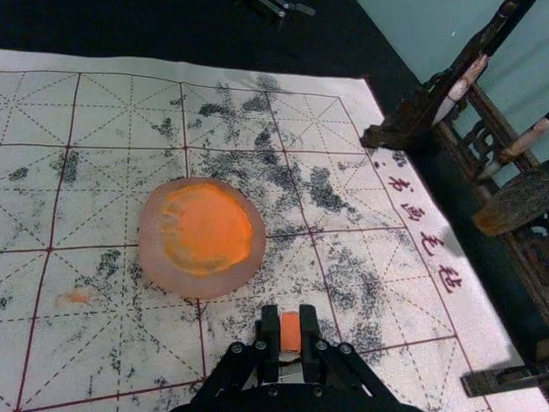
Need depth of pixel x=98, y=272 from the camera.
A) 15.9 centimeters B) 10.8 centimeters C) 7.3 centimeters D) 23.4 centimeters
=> D) 23.4 centimeters
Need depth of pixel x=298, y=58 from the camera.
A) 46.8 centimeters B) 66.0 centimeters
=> A) 46.8 centimeters
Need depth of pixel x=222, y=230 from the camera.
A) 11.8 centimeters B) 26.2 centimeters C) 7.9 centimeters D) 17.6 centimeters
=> B) 26.2 centimeters
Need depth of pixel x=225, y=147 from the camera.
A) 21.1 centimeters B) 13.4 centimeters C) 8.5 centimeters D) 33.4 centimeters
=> D) 33.4 centimeters
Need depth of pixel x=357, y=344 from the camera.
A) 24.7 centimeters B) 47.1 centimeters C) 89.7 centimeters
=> A) 24.7 centimeters
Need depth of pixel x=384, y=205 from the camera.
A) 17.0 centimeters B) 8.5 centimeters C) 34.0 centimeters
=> C) 34.0 centimeters
